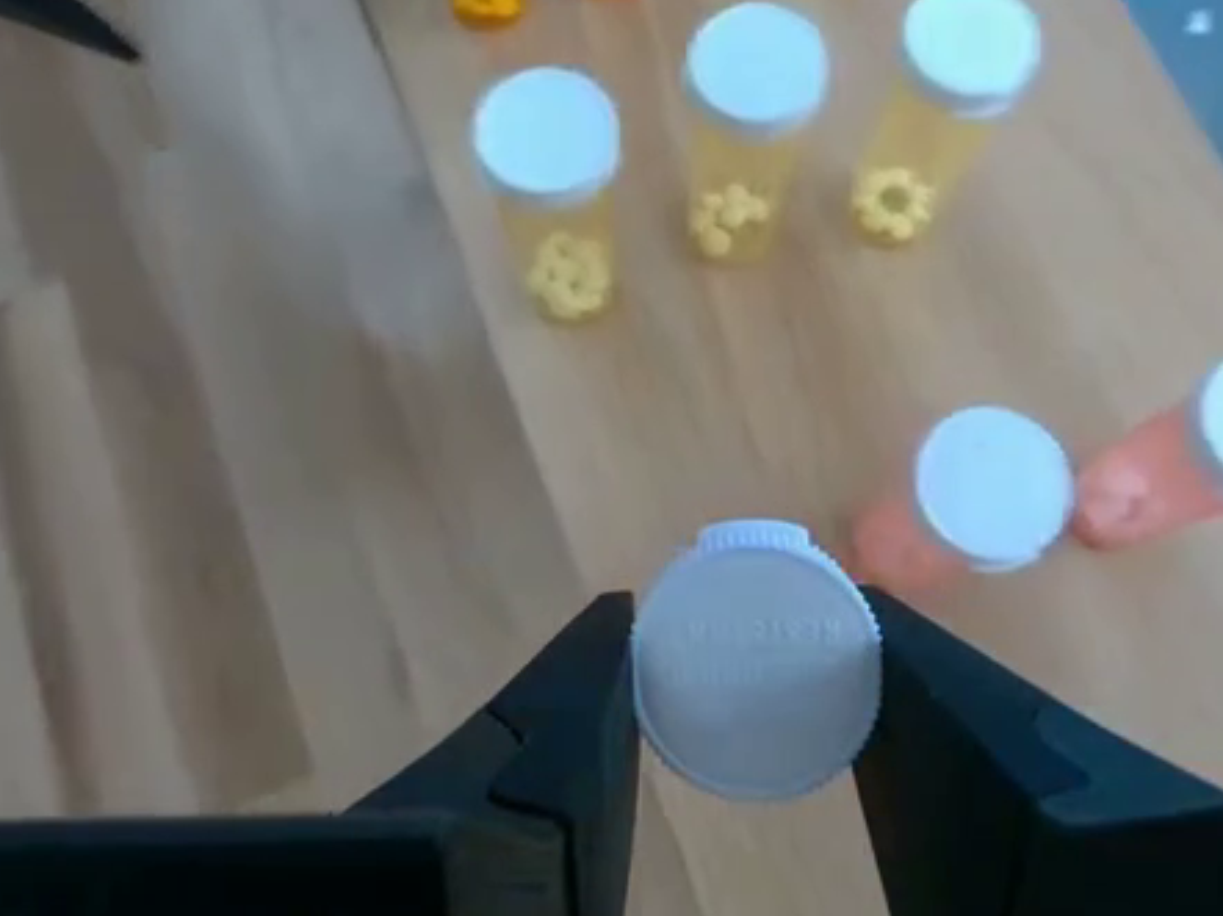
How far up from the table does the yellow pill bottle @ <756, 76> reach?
It stands 6.3 centimeters high.

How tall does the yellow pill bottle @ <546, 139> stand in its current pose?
It's 6.3 centimeters tall.

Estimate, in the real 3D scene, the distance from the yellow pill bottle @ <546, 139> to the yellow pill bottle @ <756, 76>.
~4.1 centimeters

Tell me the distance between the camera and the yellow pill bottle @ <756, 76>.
Maybe 16.7 centimeters.

